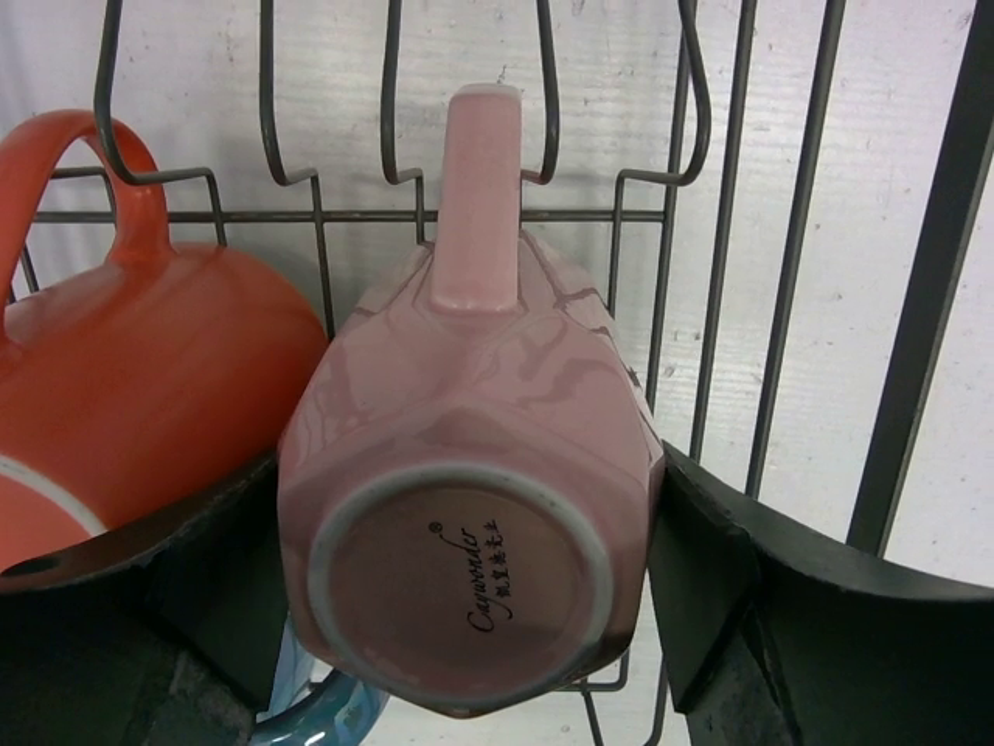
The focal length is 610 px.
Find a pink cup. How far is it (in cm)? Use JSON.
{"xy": [468, 468], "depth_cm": 8.9}
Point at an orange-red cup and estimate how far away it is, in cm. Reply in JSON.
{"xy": [157, 375], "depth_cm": 12.0}
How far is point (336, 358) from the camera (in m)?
0.110
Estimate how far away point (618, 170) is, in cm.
20.1
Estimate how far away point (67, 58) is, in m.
0.186
